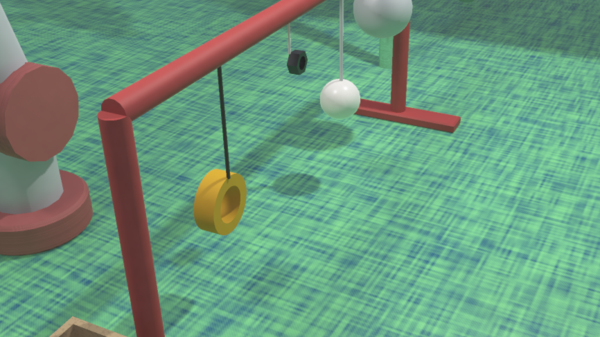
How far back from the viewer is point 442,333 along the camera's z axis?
0.60m

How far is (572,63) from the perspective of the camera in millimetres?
1105

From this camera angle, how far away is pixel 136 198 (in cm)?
46.6

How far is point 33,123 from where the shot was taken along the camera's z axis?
65.8cm

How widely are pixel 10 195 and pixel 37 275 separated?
8.3cm

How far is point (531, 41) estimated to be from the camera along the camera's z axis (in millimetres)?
1191

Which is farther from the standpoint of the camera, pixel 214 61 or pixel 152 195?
pixel 152 195

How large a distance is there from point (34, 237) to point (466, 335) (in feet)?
1.34

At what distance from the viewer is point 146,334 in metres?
0.52

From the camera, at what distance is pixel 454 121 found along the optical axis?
91.3 centimetres

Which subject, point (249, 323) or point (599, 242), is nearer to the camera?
point (249, 323)

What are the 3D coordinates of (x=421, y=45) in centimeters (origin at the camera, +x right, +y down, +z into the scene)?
(20.0, -20.3, 118.9)

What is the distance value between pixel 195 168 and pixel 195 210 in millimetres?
269

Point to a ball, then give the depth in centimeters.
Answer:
(339, 99), 74.5 centimeters

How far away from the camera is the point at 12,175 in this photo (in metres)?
0.69

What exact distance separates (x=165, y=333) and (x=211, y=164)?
0.946ft

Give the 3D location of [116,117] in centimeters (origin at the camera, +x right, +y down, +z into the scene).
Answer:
(-11.1, -3.1, 43.8)

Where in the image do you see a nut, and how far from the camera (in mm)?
[297, 62], 633 mm

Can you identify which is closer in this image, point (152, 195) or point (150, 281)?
point (150, 281)
